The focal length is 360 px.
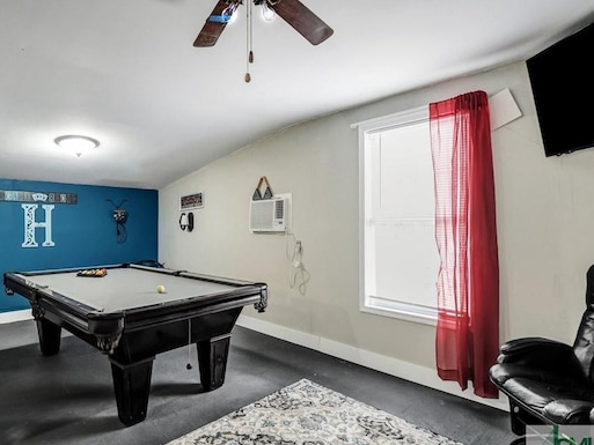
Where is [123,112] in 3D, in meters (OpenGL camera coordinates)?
(-1.57, 0.99, -3.12)

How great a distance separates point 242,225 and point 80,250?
2.67 meters

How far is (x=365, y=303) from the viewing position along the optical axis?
11.3 feet

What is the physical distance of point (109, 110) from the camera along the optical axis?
303 cm

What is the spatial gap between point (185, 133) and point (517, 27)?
2.99m

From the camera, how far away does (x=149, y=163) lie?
183 inches

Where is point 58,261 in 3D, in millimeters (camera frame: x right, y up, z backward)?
(-3500, -578, -4978)

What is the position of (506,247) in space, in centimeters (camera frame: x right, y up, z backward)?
(150, -19, -266)

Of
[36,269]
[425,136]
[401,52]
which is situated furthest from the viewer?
[36,269]

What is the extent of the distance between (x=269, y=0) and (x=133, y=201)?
5099 millimetres

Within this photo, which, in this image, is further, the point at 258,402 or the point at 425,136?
the point at 425,136

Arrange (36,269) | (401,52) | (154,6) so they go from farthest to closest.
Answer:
(36,269)
(401,52)
(154,6)

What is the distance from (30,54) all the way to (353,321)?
331 centimetres

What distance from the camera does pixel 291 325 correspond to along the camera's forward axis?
4078 millimetres

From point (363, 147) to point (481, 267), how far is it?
150 centimetres

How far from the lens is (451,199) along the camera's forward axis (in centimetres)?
283

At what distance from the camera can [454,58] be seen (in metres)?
2.58

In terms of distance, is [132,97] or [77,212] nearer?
[132,97]

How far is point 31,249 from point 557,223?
589cm

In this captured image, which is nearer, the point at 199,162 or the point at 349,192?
the point at 349,192

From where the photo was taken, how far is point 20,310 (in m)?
4.65

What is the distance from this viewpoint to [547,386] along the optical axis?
1.95 meters

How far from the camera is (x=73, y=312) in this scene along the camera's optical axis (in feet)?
6.88
